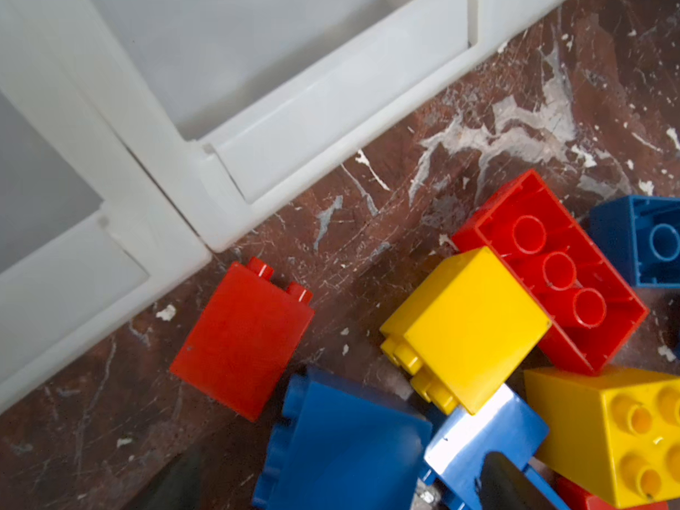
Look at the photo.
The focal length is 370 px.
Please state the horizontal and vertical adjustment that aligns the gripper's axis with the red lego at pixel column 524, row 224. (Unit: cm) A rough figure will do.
Go 7 centimeters right and 4 centimeters up.
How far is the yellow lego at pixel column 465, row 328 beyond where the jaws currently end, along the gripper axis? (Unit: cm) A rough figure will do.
That'd be 3 centimeters.
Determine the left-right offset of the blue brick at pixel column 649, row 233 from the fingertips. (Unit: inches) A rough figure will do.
I'd say 5 inches right.
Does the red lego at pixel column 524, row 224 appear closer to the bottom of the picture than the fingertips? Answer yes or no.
No.
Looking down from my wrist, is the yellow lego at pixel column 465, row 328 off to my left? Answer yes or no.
No
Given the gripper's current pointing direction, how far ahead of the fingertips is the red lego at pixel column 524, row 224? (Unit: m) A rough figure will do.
Close to 0.07 meters.
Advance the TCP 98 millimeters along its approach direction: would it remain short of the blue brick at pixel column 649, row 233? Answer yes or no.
No
